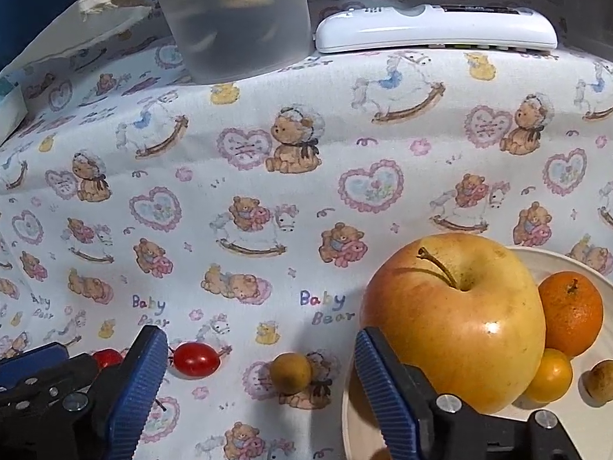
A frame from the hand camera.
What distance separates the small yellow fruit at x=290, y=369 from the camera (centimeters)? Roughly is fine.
18 cm

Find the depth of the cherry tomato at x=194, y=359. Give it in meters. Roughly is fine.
0.20 m

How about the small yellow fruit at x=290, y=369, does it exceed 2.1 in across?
no

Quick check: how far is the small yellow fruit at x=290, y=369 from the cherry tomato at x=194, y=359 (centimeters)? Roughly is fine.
6 cm

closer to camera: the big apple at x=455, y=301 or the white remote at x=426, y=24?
the big apple

